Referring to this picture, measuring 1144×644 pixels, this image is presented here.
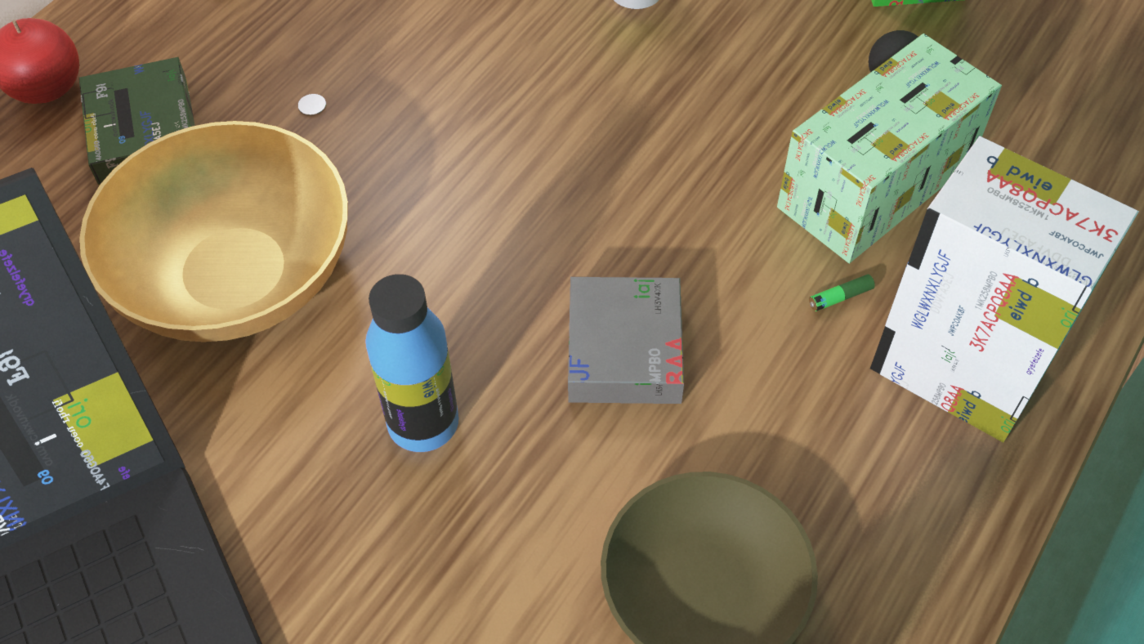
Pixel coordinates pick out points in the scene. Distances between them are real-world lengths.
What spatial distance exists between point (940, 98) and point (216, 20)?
21.54 inches

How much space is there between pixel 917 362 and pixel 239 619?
424mm

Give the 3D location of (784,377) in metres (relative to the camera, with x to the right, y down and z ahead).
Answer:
(0.135, 0.035, 0.804)

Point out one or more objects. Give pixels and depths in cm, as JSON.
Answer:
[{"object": "box", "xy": [996, 284], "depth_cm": 68.1}]

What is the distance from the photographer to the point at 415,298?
26.63 inches

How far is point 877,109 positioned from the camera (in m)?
0.824

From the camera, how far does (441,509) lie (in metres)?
0.754

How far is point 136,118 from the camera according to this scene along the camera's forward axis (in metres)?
0.896

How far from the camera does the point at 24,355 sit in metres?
0.678

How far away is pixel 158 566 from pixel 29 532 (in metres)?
0.081

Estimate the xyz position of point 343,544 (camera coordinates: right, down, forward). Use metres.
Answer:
(-0.133, 0.130, 0.742)

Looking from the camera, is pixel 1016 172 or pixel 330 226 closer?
pixel 1016 172

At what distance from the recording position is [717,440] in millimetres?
779

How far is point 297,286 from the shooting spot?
83.6 centimetres

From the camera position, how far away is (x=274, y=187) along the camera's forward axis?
2.855 ft

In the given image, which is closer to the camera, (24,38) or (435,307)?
(435,307)

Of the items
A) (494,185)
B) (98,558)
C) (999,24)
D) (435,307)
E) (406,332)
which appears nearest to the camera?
(406,332)

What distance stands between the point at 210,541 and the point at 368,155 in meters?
0.309
